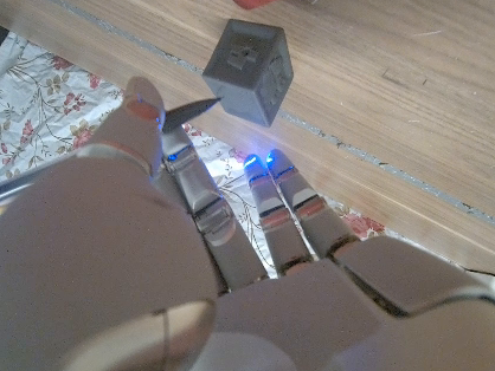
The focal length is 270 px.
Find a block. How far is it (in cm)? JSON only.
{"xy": [248, 72], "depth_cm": 21.5}
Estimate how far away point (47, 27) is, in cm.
48.4
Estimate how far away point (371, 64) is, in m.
0.200
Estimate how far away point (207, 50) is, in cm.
29.2
